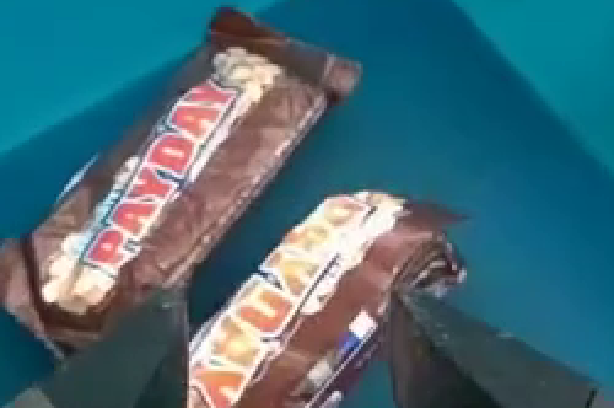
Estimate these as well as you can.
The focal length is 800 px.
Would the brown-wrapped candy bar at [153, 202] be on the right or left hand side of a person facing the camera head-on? right
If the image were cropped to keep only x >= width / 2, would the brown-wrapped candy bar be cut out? yes
